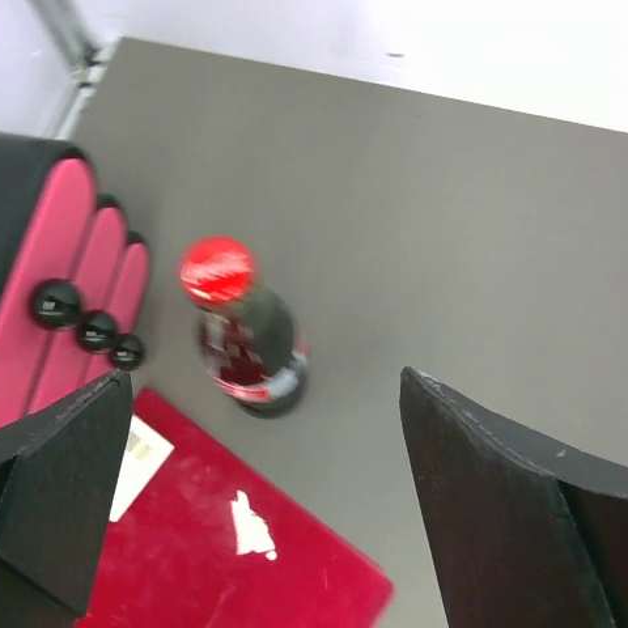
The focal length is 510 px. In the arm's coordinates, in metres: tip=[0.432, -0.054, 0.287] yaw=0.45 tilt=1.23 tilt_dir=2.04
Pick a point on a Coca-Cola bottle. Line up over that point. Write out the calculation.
Coca-Cola bottle: pixel (251, 343)
Spot straight below the gripper: (285, 457)
Gap right in the picture ≈ -0.011 m
Gap up in the picture ≈ 0.035 m
Picture right, in the arm's axes = (cos(yaw), sin(yaw)) = (cos(0.45), sin(0.45)) = (0.900, 0.435)
Picture up, in the arm's axes = (-sin(yaw), cos(yaw)) = (-0.435, 0.900)
Move = gap right * picture right + gap up * picture up = -0.011 * (0.900, 0.435) + 0.035 * (-0.435, 0.900) = (-0.025, 0.027) m
New position = tip + move = (0.432, -0.054) + (-0.025, 0.027) = (0.407, -0.027) m
Distance to move = sqrt((-0.025)^2 + 0.027^2) = 0.037 m
Lined up before the move (within 0.02 m)? 0.037 >= 0.02, so no
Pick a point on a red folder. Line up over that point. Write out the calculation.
Red folder: pixel (211, 550)
Spot straight below the gripper: (285, 457)
Gap right in the picture ≈ -0.056 m
Gap up in the picture ≈ -0.067 m
Picture right, in the arm's axes = (cos(yaw), sin(yaw)) = (cos(0.45), sin(0.45)) = (0.900, 0.435)
Picture up, in the arm's axes = (-sin(yaw), cos(yaw)) = (-0.435, 0.900)
Move = gap right * picture right + gap up * picture up = -0.056 * (0.900, 0.435) + (-0.067) * (-0.435, 0.900) = (-0.021, -0.085) m
New position = tip + move = (0.432, -0.054) + (-0.021, -0.085) = (0.411, -0.139) m
Distance to move = sqrt((-0.021)^2 + (-0.085)^2) = 0.088 m
Lined up before the move (within 0.02 m)? 0.088 >= 0.02, so no
